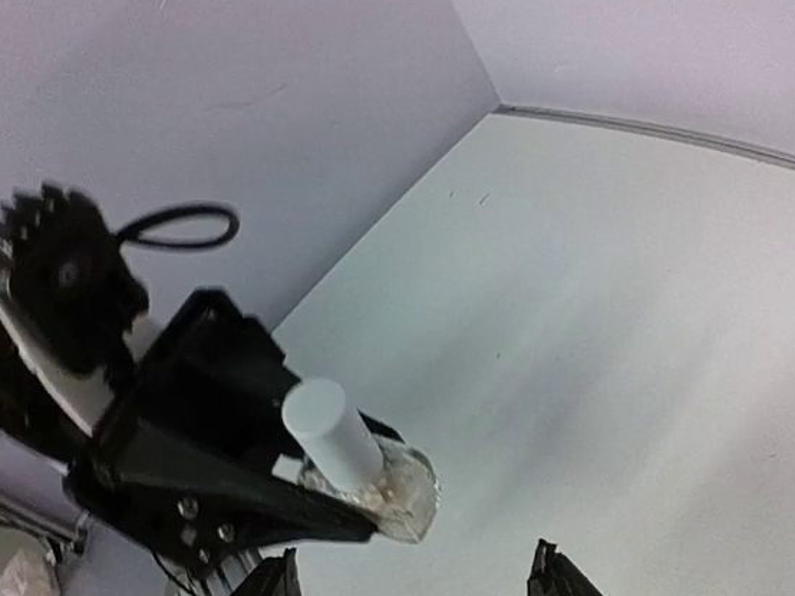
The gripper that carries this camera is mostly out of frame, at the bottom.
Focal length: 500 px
Move the jaws to point at the round white cap at pixel (322, 421): how far each way? Use a full sentence. -> The in-plane displacement between the gripper axis and the round white cap at pixel (322, 421) amounts to 23 millimetres to the left and 21 millimetres up.
Move the jaws to point at the bottle at pixel (370, 471): how far each way? Use a full sentence. -> The in-plane displacement between the gripper axis and the bottle at pixel (370, 471) amounts to 14 millimetres to the left and 1 millimetre up.
From this vantage point, how far off is the round white cap at pixel (322, 421)? Use a full sentence. -> The round white cap at pixel (322, 421) sits 107 millimetres from the camera.
By how much should the gripper move forward to bring its tips level with the bottle at pixel (370, 471)? Use a full sentence. -> The bottle at pixel (370, 471) lies ahead of the gripper tips, along the gripper axis, by 31 millimetres.
